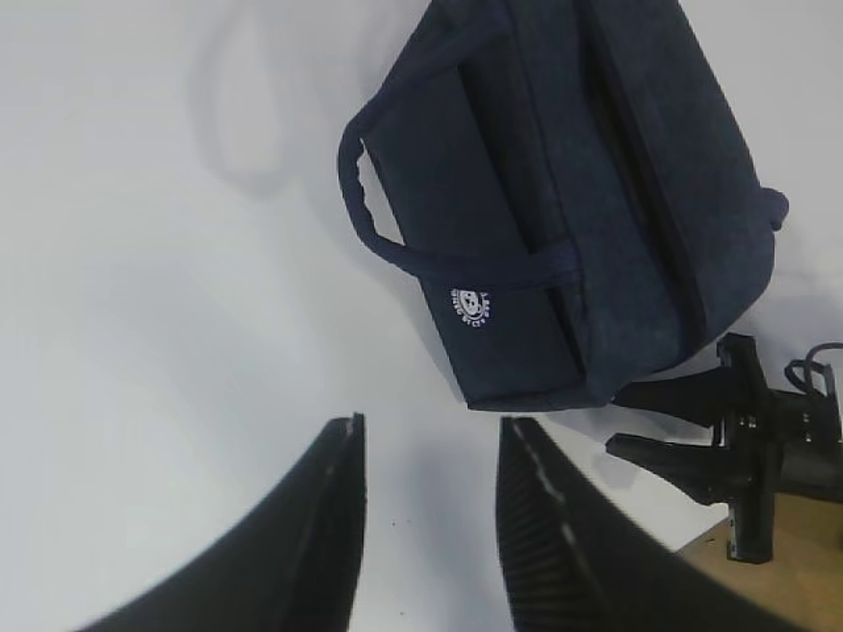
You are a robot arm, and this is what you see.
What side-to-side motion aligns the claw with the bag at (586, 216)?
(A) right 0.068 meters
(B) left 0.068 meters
(A)
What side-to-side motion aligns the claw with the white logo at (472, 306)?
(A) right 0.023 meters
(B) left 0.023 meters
(A)
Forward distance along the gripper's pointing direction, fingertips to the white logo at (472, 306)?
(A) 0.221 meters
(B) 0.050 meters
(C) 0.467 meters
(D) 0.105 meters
(A)
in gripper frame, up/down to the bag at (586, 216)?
up 0.006 meters
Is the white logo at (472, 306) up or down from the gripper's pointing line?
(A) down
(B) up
(A)
